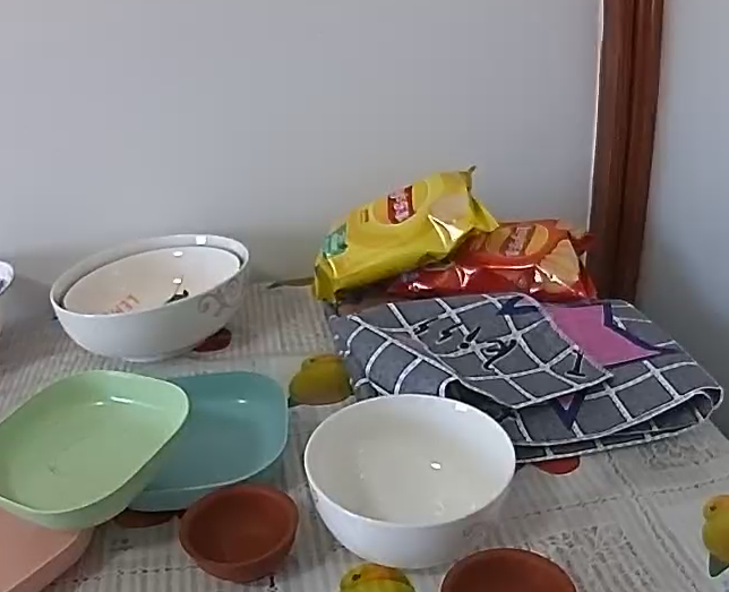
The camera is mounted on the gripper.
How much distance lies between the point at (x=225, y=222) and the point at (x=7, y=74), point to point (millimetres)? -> 304
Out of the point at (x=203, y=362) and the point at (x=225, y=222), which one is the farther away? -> point at (x=225, y=222)
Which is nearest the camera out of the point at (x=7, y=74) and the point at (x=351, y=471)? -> point at (x=351, y=471)
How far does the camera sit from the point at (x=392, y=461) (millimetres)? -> 432
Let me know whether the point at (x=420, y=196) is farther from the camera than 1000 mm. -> no
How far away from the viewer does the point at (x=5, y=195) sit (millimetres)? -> 703
